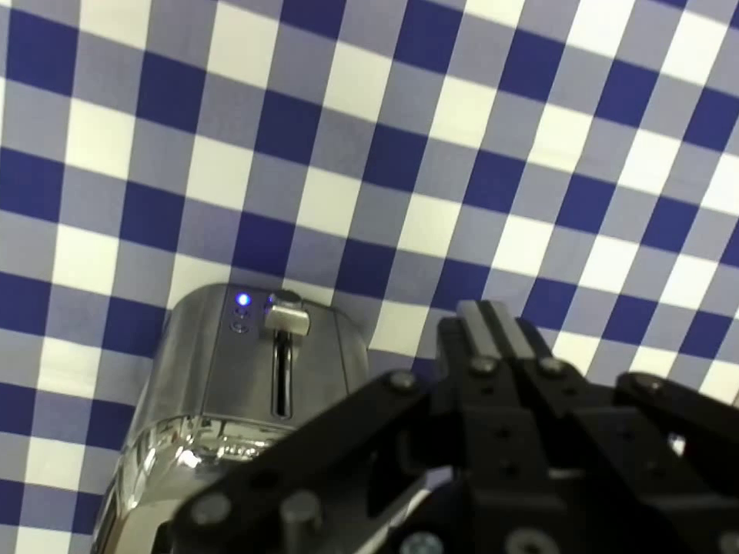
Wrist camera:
light position in the image ... <244, 299>
true distance the point at <247, 477> to the point at <24, 429> ... 439mm
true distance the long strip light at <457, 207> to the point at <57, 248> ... long strip light not found
